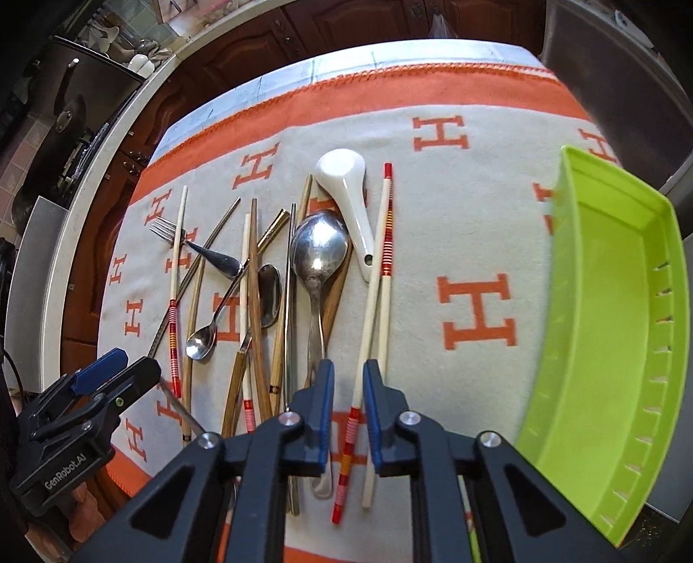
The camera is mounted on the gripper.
the white ceramic spoon near (347,191) or the spot at pixel (480,412) in front: the spot at pixel (480,412)
the spot at pixel (351,462) or the spot at pixel (487,448) in front: the spot at pixel (487,448)
the spot at pixel (407,131) or the spot at pixel (440,366) in front: the spot at pixel (440,366)
the spot at pixel (212,302) or the big steel spoon near (319,256) in front: the big steel spoon near (319,256)
